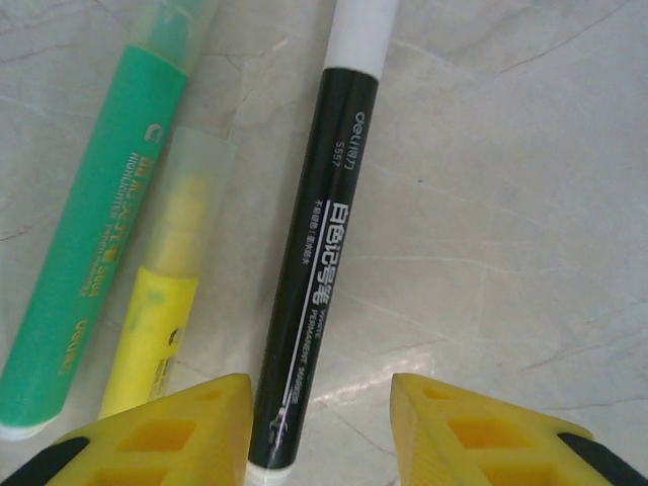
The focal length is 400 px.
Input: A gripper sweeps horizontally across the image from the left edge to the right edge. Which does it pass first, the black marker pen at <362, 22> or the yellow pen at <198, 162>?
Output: the yellow pen
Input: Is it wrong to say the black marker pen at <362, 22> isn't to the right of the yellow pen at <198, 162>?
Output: yes
